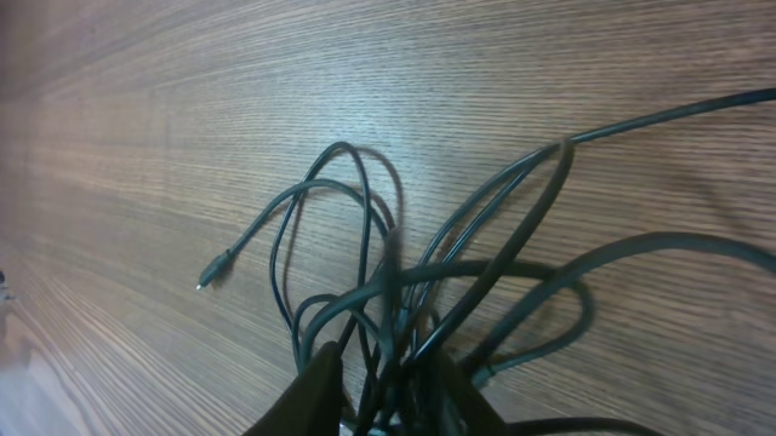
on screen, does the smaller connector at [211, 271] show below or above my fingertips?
above
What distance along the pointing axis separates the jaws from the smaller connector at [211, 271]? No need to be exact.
17 centimetres
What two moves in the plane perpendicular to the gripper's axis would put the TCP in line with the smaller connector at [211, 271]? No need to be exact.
left by 12 centimetres, down by 8 centimetres
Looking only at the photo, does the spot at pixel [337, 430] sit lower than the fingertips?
yes
